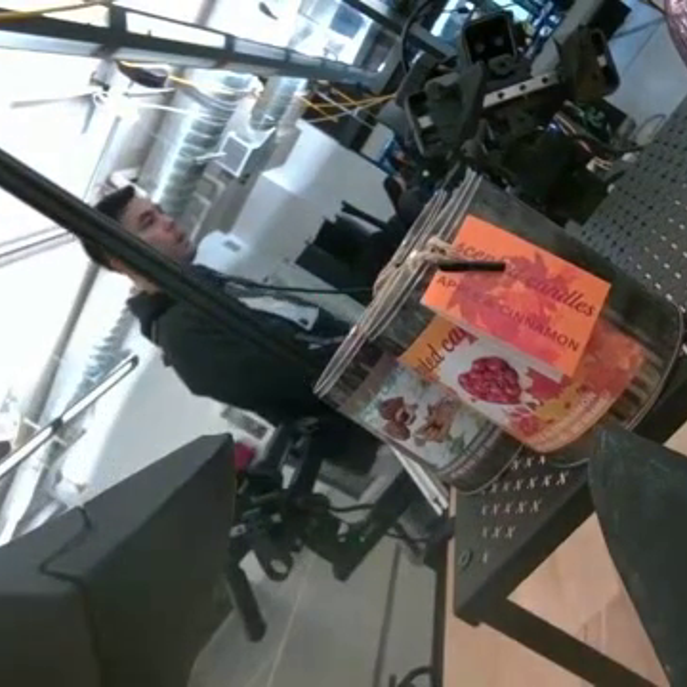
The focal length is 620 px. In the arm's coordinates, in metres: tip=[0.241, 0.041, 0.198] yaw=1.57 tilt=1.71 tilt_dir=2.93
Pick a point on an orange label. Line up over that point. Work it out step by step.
Orange label: pixel (518, 344)
Going straight down, the gripper lands: right of the image
Offset right in the image ≈ 0.031 m, ignoring height (the point only appears left of the landing spot because of the viewpoint)
Offset up in the image ≈ 0.087 m
Image right, in the arm's axes = (cos(yaw), sin(yaw)) = (cos(1.57), sin(1.57)) = (0.001, 1.000)
Image up, in the arm's axes = (-sin(yaw), cos(yaw)) = (-1.000, 0.001)
Move = offset right * image right + offset up * image up = 0.031 * (0.001, 1.000) + 0.087 * (-1.000, 0.001) = (-0.087, 0.031) m
New position = tip + move = (0.241, 0.041) + (-0.087, 0.031) = (0.154, 0.072) m
Distance to move = sqrt((-0.087)^2 + 0.031^2) = 0.092 m
Lined up before the move (within 0.02 m)? 0.092 >= 0.02, so no
